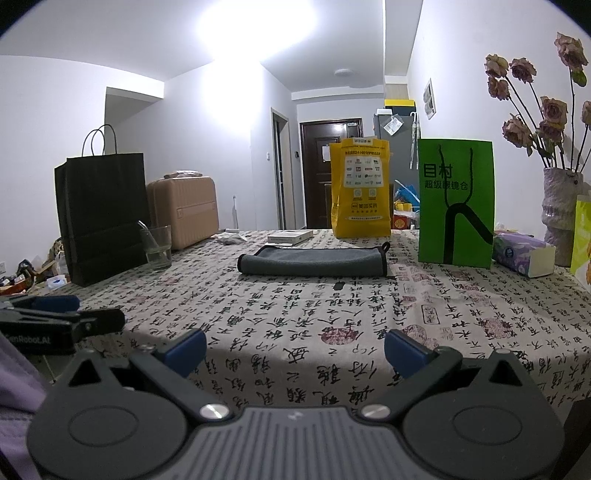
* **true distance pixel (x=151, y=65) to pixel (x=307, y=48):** 2.02 meters
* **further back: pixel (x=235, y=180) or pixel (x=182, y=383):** Pixel (x=235, y=180)
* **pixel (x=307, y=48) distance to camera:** 2.70 meters
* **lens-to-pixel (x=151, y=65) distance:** 2.41 meters
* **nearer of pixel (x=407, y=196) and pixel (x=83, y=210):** Pixel (x=83, y=210)
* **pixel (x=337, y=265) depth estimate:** 0.50 meters
